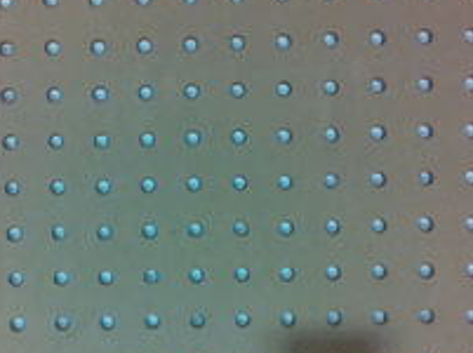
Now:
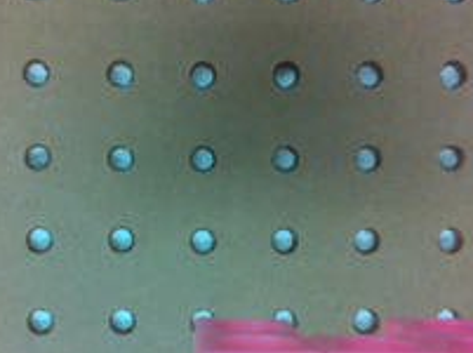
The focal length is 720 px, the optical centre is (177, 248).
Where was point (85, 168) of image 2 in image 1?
[223, 326]
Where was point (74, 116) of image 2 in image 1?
[217, 298]
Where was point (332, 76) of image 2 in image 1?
[359, 273]
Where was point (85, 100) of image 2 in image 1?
[223, 289]
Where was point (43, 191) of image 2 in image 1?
[200, 339]
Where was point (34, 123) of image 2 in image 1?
[195, 303]
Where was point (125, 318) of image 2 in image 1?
out of view
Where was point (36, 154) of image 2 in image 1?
[196, 318]
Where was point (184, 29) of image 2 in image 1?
[276, 250]
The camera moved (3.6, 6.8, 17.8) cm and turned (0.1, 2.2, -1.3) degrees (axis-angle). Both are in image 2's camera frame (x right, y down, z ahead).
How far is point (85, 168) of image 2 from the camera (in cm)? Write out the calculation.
In image 1: (223, 326)
Lens distortion: small
Without the rotation = (223, 326) rotated by (-0.1, -2.2, 1.3) degrees = (194, 328)
Parallax in y = 328 - 168 = 160 px
Pixels from centre = 328 - 248 = 80 px
Depth = (focal length · move down - pixels from centre · move ahead) / parallax = (720 · 6.8 - 80 · 17.8) / 160 = (4896 - 1424) / 160 = 3472 / 160 = 21.7 cm
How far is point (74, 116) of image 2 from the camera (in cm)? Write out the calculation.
In image 1: (217, 298)
Lens distortion: small
Without the rotation = (217, 298) rotated by (-0.1, -2.2, 1.3) degrees = (188, 300)
Parallax in y = 300 - 116 = 184 px
Pixels from centre = 300 - 248 = 52 px
Depth = (focal length · move down - pixels from centre · move ahead) / parallax = (720 · 6.8 - 52 · 17.8) / 184 = (4896 - 925.6) / 184 = 3970.4 / 184 = 21.6 cm
